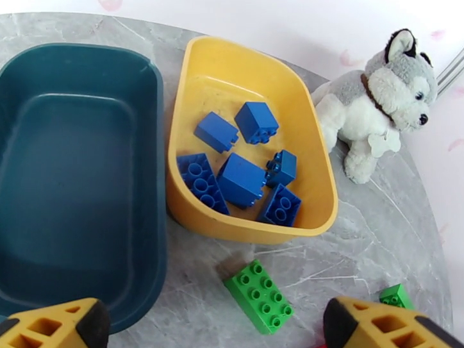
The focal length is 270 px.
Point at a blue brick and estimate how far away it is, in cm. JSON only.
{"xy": [256, 123], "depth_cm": 29.3}
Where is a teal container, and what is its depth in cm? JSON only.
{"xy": [68, 154], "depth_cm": 22.1}
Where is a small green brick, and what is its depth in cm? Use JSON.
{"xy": [251, 287], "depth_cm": 21.5}
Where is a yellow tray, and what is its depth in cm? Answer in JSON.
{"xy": [224, 74], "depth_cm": 34.4}
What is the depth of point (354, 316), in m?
0.070
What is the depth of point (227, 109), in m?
0.331
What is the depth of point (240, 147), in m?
0.308
